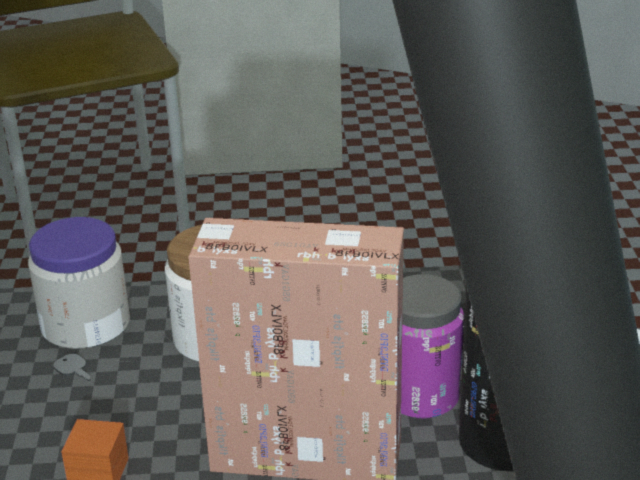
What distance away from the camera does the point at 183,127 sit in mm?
3155

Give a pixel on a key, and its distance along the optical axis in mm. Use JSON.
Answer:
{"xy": [71, 366], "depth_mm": 1049}

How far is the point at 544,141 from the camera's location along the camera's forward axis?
18.32 inches

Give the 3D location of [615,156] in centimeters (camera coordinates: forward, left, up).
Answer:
(326.7, -82.8, 23.4)

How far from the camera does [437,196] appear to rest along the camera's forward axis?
3.102 m

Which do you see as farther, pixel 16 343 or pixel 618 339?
pixel 16 343

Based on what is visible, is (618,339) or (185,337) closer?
(618,339)

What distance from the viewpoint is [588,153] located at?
47.9 centimetres

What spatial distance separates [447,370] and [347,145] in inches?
96.12

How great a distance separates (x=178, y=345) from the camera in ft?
3.463

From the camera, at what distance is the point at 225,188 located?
3.168m

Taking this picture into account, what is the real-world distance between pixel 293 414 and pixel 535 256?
434 mm

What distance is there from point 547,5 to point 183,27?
263.6cm

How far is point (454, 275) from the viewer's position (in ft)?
3.817

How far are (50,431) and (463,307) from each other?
1.233ft

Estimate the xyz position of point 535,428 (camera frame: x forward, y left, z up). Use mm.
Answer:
(537, -99, -87)

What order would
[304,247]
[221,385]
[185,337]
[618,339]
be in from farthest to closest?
[185,337]
[221,385]
[304,247]
[618,339]

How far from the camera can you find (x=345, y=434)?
0.892 m
